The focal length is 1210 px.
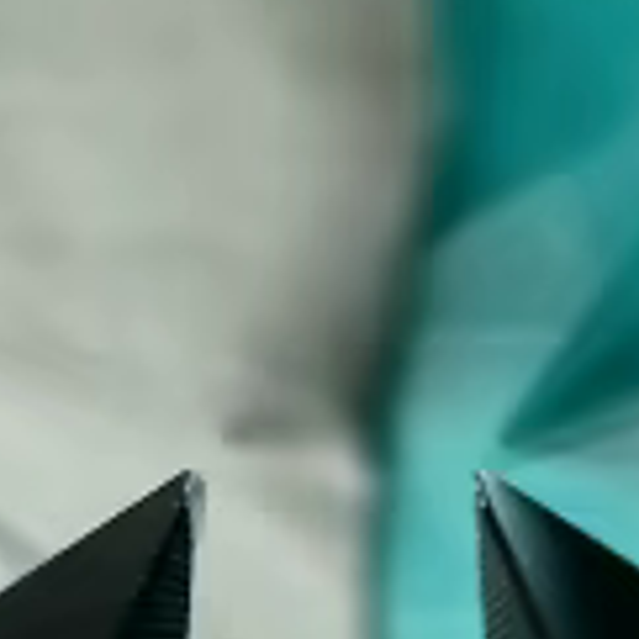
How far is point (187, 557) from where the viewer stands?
0.515ft

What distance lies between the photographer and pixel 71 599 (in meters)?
0.12

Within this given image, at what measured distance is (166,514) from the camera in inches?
5.89

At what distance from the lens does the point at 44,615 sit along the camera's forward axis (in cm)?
12.1

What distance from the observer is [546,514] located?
149 millimetres
